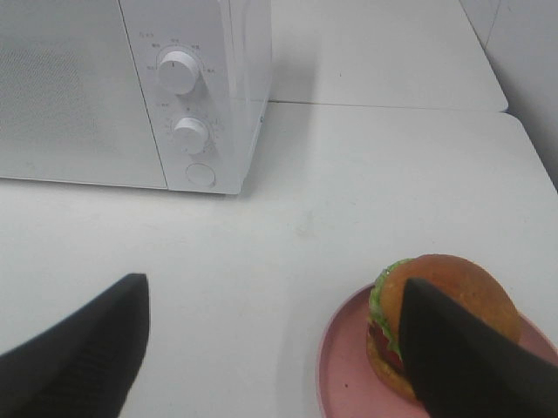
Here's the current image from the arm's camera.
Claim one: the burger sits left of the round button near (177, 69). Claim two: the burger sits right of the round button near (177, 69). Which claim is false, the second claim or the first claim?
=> the first claim
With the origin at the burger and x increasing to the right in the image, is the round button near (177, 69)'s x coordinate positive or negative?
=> negative
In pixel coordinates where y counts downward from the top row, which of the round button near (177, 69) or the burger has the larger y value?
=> the burger
